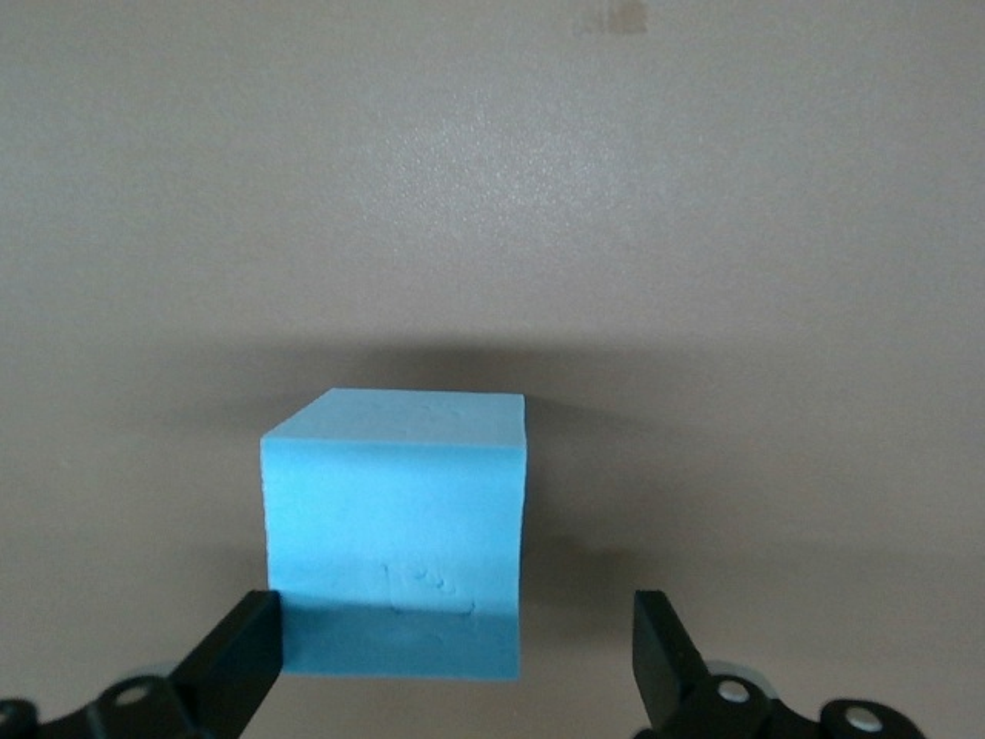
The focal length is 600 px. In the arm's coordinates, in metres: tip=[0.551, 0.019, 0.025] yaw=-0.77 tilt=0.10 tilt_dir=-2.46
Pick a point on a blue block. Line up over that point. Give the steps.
Blue block: pixel (394, 485)
Spot straight below the gripper: (459, 601)
Gap right in the image ≈ -0.011 m
Gap up in the image ≈ 0.044 m
Image right, in the arm's axes = (cos(yaw), sin(yaw)) = (cos(-0.77), sin(-0.77)) = (0.718, -0.696)
Image up, in the arm's axes = (-sin(yaw), cos(yaw)) = (0.696, 0.718)
Move = gap right * image right + gap up * image up = -0.011 * (0.718, -0.696) + 0.044 * (0.696, 0.718) = (0.023, 0.039) m
Target = tip + move = (0.551, 0.019) + (0.023, 0.039) = (0.574, 0.058) m
Distance to move = sqrt(0.023^2 + 0.039^2) = 0.045 m
Already lined up (within 0.02 m)? 0.045 >= 0.02, so no
